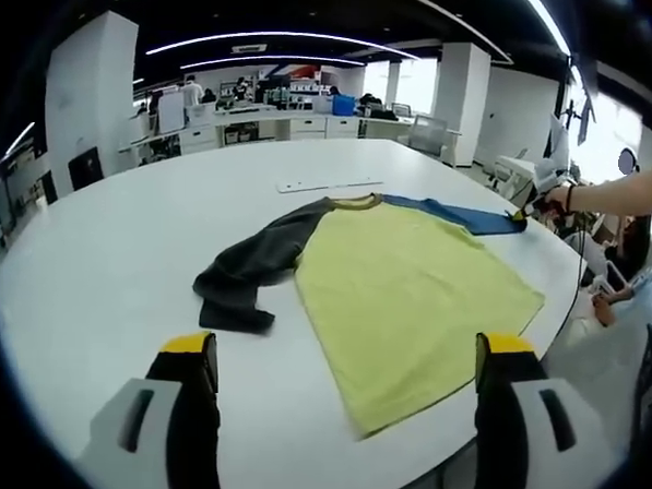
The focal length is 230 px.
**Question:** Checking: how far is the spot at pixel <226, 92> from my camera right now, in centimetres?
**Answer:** 441.3 cm.

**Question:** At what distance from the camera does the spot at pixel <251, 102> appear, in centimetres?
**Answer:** 462.7 cm.

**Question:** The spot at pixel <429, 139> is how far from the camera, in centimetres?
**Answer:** 244.8 cm.

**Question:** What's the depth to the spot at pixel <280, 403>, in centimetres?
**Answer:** 17.9 cm.

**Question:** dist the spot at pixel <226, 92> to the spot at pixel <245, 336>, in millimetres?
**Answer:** 6170 mm.

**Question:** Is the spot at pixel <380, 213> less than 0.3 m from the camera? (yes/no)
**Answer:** No.

